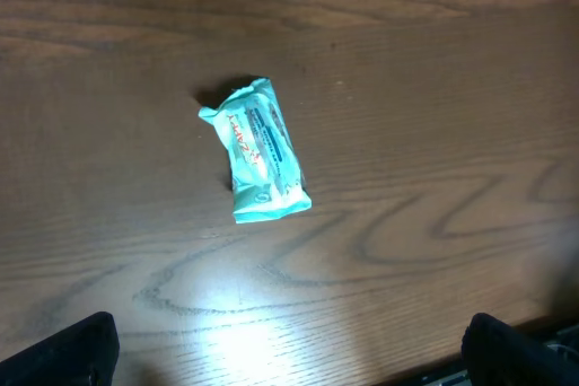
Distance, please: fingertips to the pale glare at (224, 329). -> Measured from the fingertips, the pale glare at (224, 329) is 11.2 inches away.
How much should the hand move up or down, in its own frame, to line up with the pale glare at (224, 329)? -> The TCP, moving up or down in the end effector's frame to center on the pale glare at (224, 329), needs to go 7.7 inches down.
